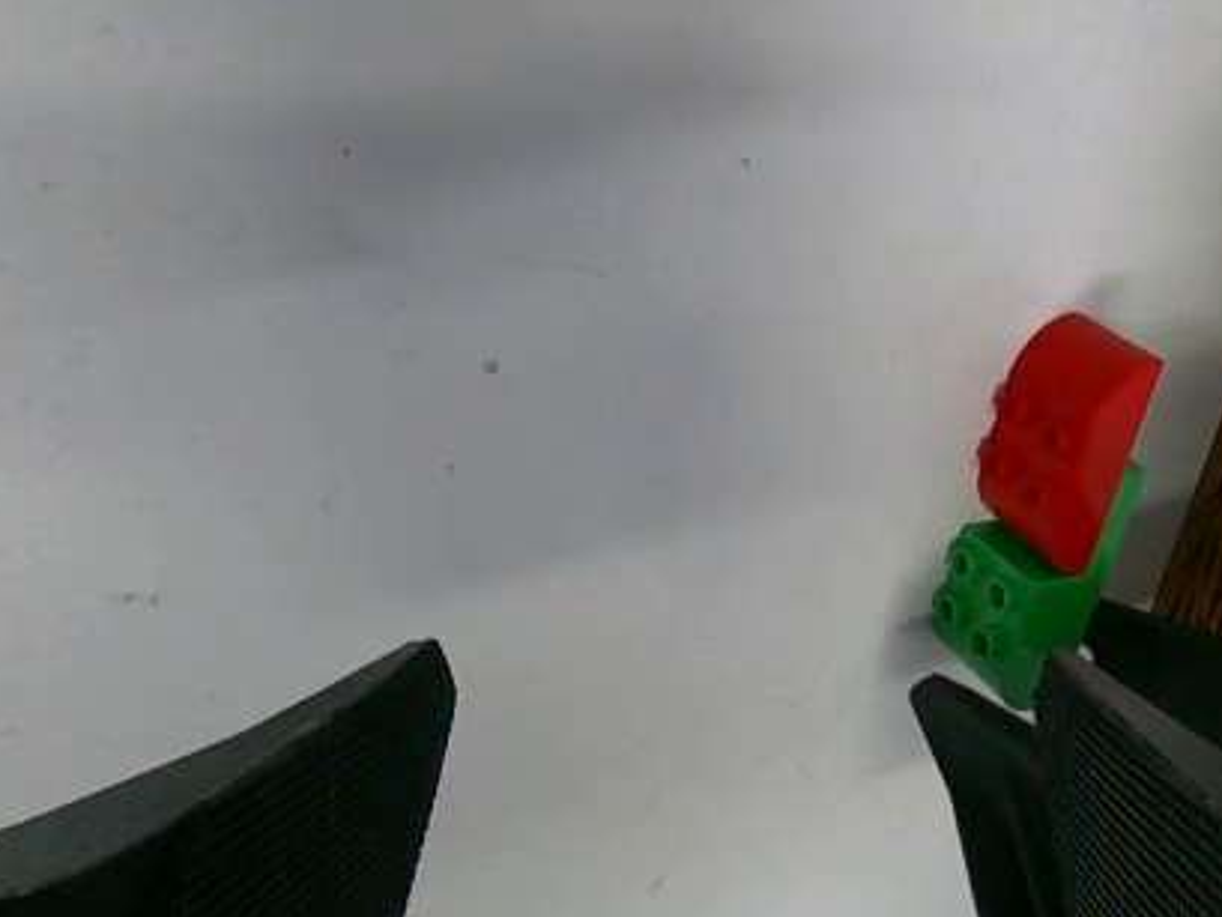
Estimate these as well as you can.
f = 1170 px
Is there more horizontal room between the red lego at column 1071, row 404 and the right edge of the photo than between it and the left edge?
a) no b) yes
a)
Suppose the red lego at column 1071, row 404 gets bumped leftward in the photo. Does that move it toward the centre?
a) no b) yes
b)
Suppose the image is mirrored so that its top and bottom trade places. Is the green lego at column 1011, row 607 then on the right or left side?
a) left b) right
b)
